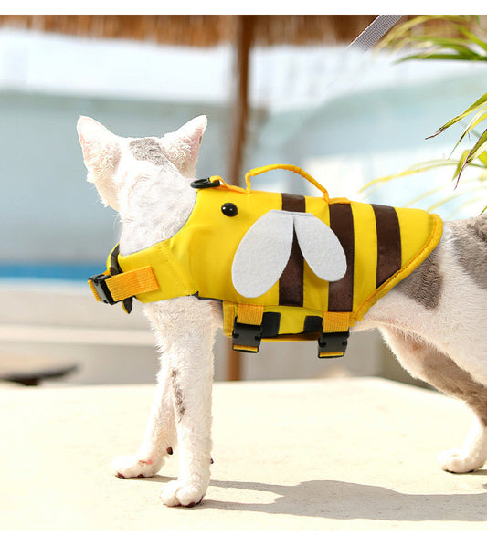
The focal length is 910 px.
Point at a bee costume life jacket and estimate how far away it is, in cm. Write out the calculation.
Position in the image: (278, 260)
Opposite edges: (89, 279), (434, 246)
Apparent size = √((434 - 89)² + (279 - 246)²) = 347 px
Real size ≈ 30.0 cm
Depth = focal length · real size / apparent size = 910 · 30.0 / 347 = 78.7 cm
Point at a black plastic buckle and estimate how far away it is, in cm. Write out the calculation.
Position in the image: (246, 336)
Opposite edges: (232, 332), (261, 339)
Apparent size = √((261 - 232)² + (339 - 332)²) = 30 px
Real size ≈ 2.6 cm
Depth = focal length · real size / apparent size = 910 · 2.6 / 30 = 78.9 cm
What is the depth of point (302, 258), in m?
0.787
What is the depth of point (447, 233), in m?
0.811
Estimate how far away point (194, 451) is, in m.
0.776
